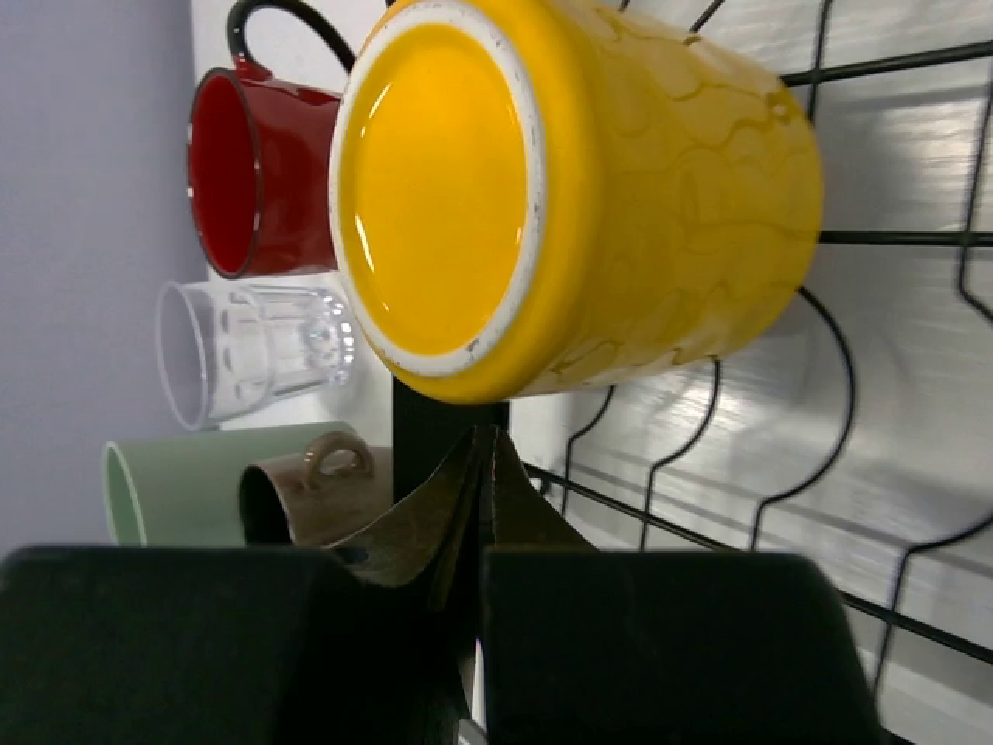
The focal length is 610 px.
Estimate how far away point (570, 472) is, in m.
0.253
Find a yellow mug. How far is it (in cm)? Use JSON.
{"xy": [577, 193], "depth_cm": 9.2}
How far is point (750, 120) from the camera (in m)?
0.119
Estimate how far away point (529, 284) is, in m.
0.099
